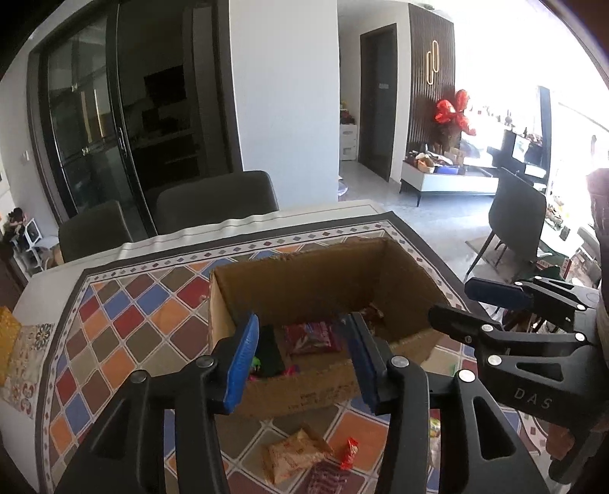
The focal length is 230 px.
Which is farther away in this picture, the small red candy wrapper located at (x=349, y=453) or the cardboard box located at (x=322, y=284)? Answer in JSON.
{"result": "cardboard box"}
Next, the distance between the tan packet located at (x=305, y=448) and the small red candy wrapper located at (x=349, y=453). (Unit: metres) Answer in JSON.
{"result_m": 0.055}
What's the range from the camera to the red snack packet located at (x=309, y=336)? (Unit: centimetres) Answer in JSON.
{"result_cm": 32.2}
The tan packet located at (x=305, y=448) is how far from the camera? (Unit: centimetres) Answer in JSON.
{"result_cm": 18.8}
